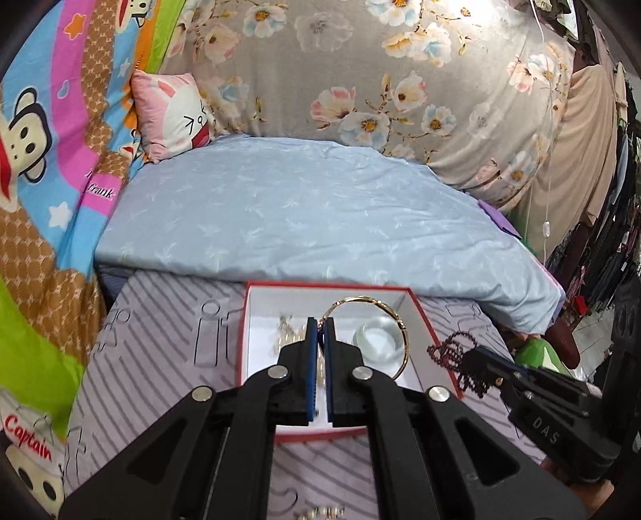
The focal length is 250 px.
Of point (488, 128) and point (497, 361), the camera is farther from point (488, 128).
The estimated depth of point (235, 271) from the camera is 35.8 centimetres.
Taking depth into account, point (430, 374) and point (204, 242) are 39.7 centimetres apart.
